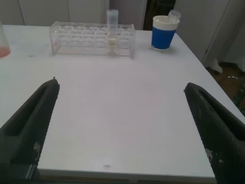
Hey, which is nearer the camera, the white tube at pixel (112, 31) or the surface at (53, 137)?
the surface at (53, 137)
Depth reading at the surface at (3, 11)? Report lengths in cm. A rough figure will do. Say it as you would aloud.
one hundred twenty-two centimetres
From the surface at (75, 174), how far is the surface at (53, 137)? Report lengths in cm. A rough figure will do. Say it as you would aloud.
seven centimetres
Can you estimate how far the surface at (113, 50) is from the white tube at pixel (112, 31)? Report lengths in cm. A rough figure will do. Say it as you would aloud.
six centimetres
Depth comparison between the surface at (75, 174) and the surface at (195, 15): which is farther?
the surface at (195, 15)
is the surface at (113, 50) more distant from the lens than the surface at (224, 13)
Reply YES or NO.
NO
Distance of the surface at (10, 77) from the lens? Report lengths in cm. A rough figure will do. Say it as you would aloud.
thirty-seven centimetres
